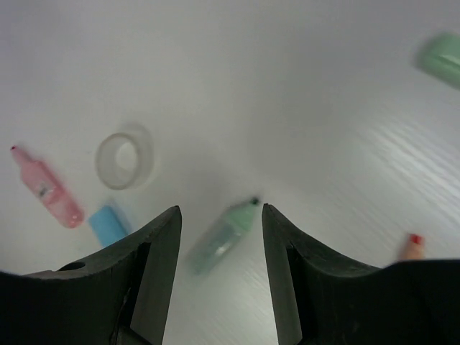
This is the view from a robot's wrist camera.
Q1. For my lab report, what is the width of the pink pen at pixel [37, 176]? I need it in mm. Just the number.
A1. 25

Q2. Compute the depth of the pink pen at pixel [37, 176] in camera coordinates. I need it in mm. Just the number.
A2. 284

